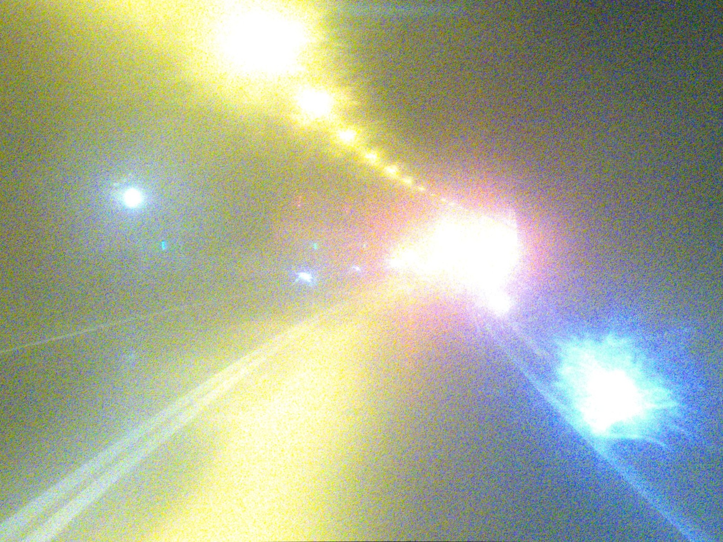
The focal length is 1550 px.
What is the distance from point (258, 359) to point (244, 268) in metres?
43.5

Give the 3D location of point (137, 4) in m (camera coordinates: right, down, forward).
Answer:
(-3.26, -3.86, 22.62)

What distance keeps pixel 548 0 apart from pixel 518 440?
11.5 m

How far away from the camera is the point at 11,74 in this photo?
1009 inches

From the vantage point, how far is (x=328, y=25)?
25.5 metres

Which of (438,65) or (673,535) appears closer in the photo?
(673,535)

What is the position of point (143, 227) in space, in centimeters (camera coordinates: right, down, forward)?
(-633, -126, 4511)

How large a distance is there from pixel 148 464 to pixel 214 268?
51.5 metres

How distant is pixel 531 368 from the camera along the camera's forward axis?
19193 mm

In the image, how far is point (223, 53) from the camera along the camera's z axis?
28.9 meters

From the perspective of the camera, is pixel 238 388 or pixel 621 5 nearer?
pixel 238 388

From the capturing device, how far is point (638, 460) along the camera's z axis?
36.0 ft

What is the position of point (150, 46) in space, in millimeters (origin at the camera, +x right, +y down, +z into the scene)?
(-3677, -3891, 27082)

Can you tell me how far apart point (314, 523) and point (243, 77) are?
25.2m

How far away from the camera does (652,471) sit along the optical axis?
33.9ft

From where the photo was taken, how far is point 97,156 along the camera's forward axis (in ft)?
147

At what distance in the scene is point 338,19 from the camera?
24810mm

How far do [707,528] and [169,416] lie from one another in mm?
6413

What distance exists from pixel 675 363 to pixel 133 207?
29485 millimetres

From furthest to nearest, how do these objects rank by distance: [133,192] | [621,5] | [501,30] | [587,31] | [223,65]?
[133,192]
[223,65]
[501,30]
[587,31]
[621,5]

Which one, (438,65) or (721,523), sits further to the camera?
(438,65)

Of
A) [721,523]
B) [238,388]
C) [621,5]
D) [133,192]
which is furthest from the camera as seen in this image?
[133,192]

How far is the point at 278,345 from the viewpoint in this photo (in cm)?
2315
